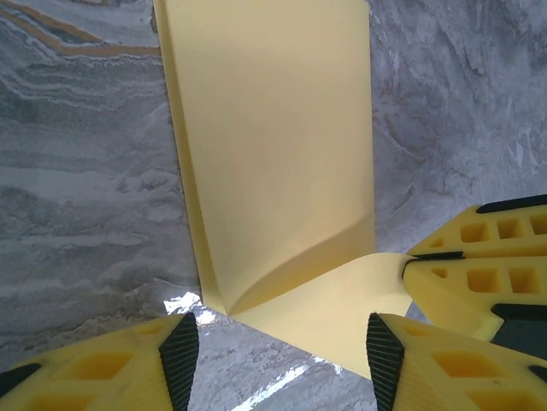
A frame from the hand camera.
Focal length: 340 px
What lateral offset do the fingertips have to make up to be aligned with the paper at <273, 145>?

0.3 centimeters to the left

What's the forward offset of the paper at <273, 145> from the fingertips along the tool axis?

~4.7 centimeters

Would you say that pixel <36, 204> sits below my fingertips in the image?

no

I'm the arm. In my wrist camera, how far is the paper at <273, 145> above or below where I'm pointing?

4.0 centimeters up

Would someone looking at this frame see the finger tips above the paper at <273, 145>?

no

